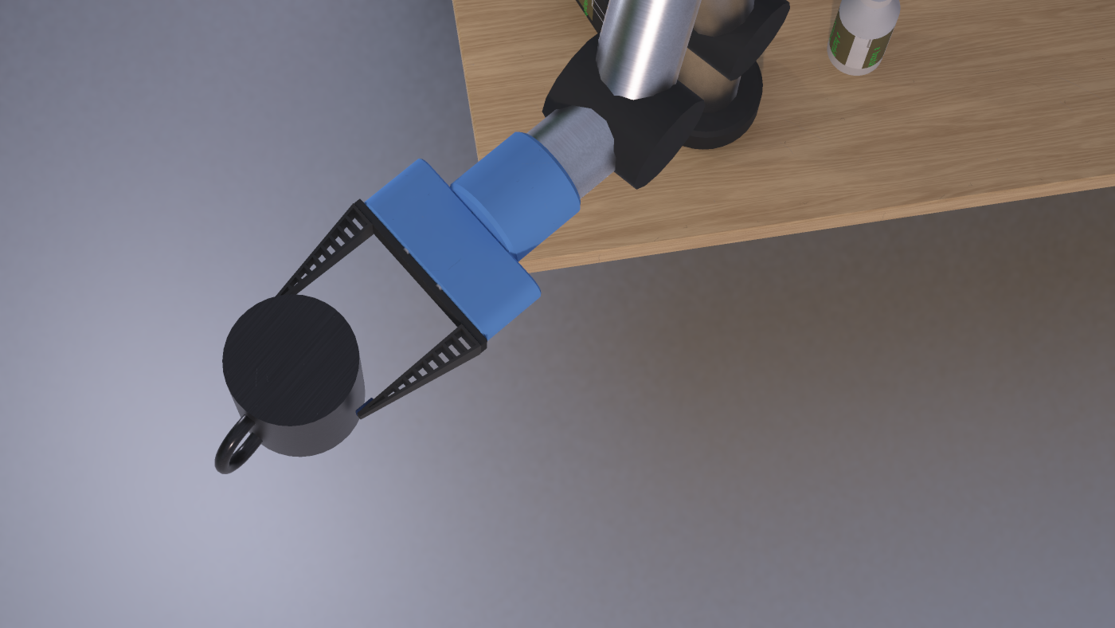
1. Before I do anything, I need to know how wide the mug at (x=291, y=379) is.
0.3 feet
